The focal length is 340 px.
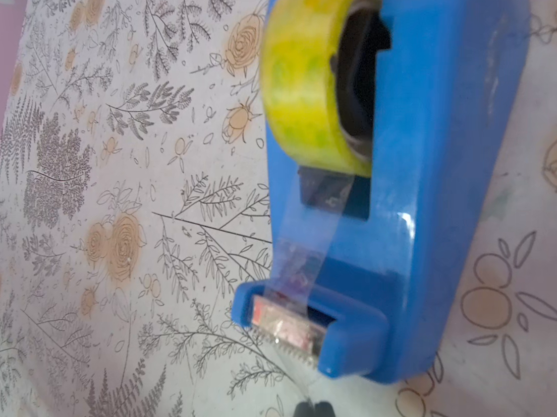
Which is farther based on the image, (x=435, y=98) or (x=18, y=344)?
(x=18, y=344)

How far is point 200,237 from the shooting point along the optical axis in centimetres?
18.1

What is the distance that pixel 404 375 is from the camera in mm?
84

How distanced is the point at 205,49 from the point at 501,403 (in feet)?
0.68

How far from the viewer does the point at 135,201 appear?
0.760ft

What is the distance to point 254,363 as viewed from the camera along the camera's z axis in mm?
143

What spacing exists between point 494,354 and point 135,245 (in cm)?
20.3

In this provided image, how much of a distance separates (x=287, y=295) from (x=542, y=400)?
2.77 inches

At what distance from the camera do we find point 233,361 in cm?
15.2

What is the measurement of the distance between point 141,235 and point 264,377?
12.3cm

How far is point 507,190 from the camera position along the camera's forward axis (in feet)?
0.30

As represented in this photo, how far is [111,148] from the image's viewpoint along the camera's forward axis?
0.27 m

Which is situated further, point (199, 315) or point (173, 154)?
point (173, 154)

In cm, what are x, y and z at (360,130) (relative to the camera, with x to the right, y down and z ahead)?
(1.9, -1.6, 7.6)

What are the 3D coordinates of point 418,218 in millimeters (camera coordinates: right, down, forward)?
(31, 2, 72)

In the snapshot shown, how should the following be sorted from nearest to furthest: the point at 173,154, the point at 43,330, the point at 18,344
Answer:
the point at 173,154
the point at 43,330
the point at 18,344

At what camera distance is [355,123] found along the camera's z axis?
74 mm

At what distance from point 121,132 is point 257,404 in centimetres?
20.0

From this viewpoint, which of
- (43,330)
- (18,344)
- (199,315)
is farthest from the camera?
(18,344)

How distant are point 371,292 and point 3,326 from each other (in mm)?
429

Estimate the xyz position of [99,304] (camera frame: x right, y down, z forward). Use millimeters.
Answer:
(-121, 62, 244)

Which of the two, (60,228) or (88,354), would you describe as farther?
(60,228)

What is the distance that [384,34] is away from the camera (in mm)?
72
